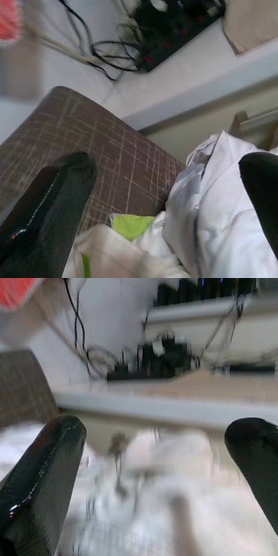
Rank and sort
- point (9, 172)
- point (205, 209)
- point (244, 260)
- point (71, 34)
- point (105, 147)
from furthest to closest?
1. point (71, 34)
2. point (105, 147)
3. point (9, 172)
4. point (205, 209)
5. point (244, 260)

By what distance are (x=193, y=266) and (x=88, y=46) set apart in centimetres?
47.2

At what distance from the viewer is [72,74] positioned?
0.447 m

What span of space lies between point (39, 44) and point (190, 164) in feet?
1.034

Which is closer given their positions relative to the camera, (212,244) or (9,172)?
(212,244)

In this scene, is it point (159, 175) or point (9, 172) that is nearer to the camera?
point (9, 172)

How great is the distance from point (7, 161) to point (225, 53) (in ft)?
1.124

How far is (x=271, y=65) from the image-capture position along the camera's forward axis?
296mm

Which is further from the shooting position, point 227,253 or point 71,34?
point 71,34

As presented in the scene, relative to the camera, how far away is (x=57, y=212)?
67 millimetres

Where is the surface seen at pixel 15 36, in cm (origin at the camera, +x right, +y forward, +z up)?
(-14.1, 27.4, 11.8)

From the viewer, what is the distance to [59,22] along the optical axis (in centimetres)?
45.7

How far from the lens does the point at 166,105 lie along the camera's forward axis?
0.370 meters

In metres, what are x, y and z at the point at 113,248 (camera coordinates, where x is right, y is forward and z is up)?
(-0.025, 0.226, -0.105)

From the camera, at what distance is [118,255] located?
0.724 ft

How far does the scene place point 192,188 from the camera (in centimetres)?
23.9

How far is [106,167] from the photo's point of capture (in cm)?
31.8

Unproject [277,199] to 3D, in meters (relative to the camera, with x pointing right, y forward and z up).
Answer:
(0.045, 0.074, -0.020)

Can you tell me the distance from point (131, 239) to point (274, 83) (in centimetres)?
27.2

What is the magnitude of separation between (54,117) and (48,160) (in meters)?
0.068

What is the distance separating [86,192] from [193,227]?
0.472ft

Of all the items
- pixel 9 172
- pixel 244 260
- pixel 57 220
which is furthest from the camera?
pixel 9 172

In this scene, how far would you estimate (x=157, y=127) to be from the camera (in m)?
0.403
